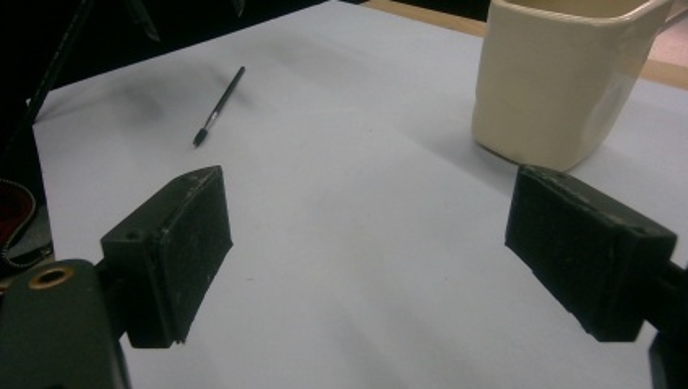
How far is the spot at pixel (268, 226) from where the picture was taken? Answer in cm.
It's about 25.0cm away.
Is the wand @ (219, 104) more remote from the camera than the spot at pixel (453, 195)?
yes
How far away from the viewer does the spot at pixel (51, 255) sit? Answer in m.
The spot at pixel (51, 255) sits about 0.266m away.
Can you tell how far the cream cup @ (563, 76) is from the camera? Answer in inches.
I'd say 8.1in.
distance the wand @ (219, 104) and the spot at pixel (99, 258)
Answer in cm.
Looks like 20.6cm.
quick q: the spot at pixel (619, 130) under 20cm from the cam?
no
